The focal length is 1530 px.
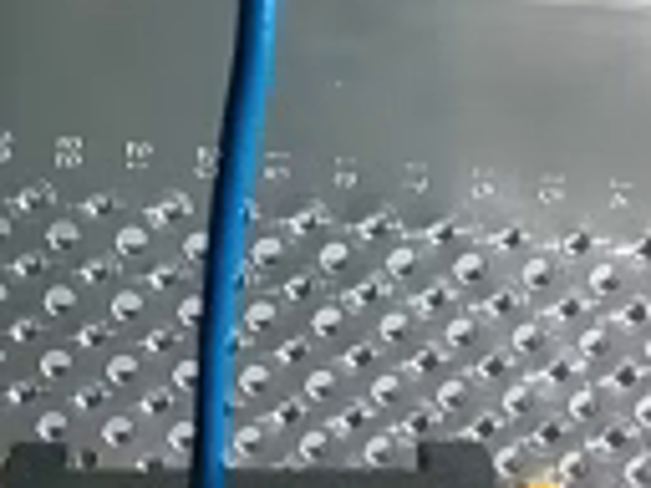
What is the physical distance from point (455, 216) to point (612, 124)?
5.1cm

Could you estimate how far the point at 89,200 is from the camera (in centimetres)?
44.1

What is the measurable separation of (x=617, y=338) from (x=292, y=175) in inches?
4.32

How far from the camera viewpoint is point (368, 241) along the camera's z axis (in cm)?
45.0

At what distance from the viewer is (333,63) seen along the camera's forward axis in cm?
43.5

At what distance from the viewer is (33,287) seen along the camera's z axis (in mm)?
446

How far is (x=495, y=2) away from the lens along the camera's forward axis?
0.435 meters

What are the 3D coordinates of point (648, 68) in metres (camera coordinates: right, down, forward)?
(0.091, -0.049, 0.443)

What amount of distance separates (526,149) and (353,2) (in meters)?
0.066

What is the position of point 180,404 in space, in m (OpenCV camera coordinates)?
(-0.044, 0.048, 0.459)

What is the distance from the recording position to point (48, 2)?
1.396 ft

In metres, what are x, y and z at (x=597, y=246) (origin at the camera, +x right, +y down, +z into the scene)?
(0.079, 0.001, 0.455)

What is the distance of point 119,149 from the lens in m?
0.438

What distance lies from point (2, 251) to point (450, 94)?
0.137 m

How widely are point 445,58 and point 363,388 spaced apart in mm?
101

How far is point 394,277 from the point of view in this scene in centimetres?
45.3

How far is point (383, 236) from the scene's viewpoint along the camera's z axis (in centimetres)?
45.0
